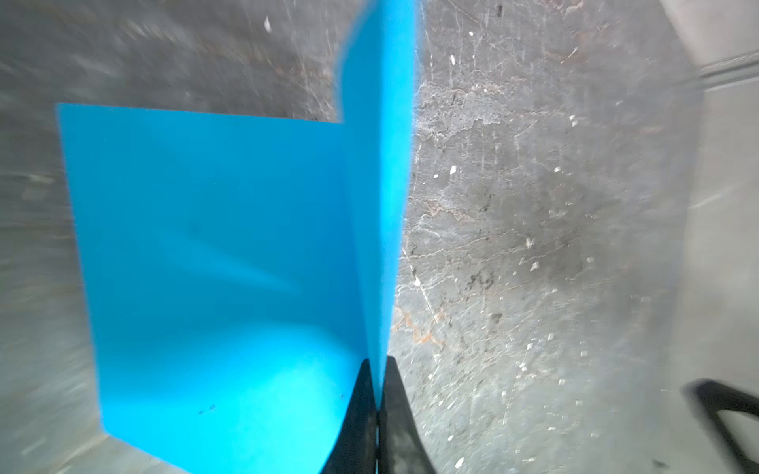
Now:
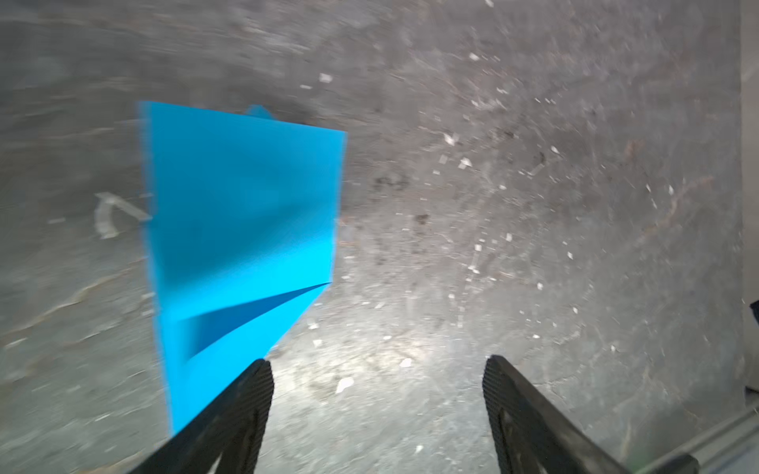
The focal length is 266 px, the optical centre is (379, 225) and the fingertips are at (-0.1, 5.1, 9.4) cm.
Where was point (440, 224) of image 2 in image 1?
[508, 323]
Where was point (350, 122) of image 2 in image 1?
[463, 217]
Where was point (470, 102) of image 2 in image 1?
[547, 210]
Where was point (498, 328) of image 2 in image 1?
[528, 422]
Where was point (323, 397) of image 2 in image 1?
out of view
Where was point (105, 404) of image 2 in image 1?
out of view
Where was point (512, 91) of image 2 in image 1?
[574, 204]
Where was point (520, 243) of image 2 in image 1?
[555, 342]
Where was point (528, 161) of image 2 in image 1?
[572, 268]
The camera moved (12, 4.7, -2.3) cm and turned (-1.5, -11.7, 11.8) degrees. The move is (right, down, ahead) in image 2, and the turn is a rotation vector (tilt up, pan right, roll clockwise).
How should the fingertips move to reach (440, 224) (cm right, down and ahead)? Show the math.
Same point in image 1: (508, 323)
Lens distortion: small
With the camera's turn undone = (508, 323) rotated by (1.5, 11.7, -11.8) degrees = (602, 290)
Parallax in x = 602 - 440 = 162 px
Pixels from centre = 602 - 379 = 223 px
Depth = (focal length * move right - pixels from centre * move ahead) / parallax = (266 * 12 - 223 * (-2.3)) / 162 = (3192 - (-512.9)) / 162 = 3704.9 / 162 = 22.9 cm
Right of the camera = (x - centre x) * depth / focal length = (440 - 379) * 22.9 / 266 = 5.3 cm
Down from the camera = (y - centre y) * depth / focal length = (224 - 225) * 22.9 / 266 = -0.1 cm
Offset = (right, down, depth) - fingertips = (5.3, -0.1, 22.9) - (-0.1, 5.1, 9.4) = (5.4, -5.2, 13.5) cm
Between the fingers? no
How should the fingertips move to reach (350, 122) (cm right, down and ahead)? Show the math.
Same point in image 1: (463, 217)
Lens distortion: small
With the camera's turn undone = (463, 217) rotated by (1.5, 11.7, -11.8) degrees = (523, 184)
Parallax in x = 523 - 350 = 173 px
Pixels from centre = 523 - 379 = 144 px
Depth = (focal length * move right - pixels from centre * move ahead) / parallax = (266 * 12 - 144 * (-2.3)) / 173 = (3192 - (-331.2)) / 173 = 3523.2 / 173 = 20.4 cm
Right of the camera ~ -2.2 cm
Down from the camera ~ -7.3 cm
Offset = (right, down, depth) - fingertips = (-2.2, -7.3, 20.4) - (-0.1, 5.1, 9.4) = (-2.1, -12.4, 11.0) cm
Between the fingers? no
